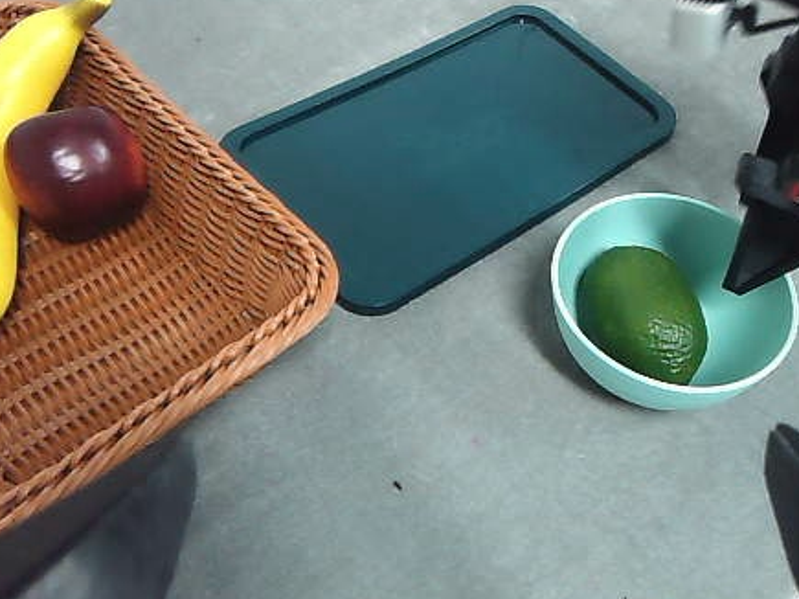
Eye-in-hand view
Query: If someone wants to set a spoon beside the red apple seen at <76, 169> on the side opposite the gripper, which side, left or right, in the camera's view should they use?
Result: Left
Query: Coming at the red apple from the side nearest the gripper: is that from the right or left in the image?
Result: Right
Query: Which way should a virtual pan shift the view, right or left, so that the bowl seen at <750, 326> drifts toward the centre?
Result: Right
